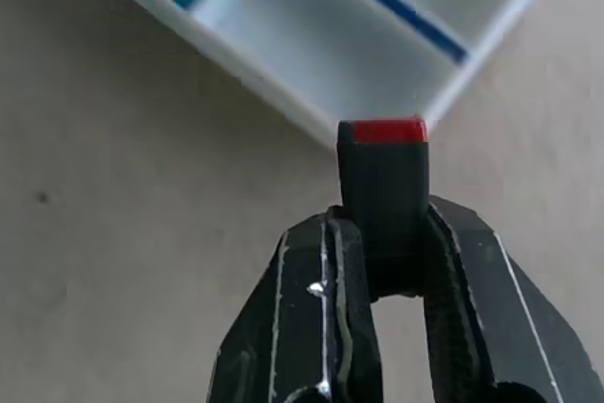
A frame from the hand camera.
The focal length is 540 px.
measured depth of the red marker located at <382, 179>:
9 centimetres
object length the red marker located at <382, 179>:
3 centimetres
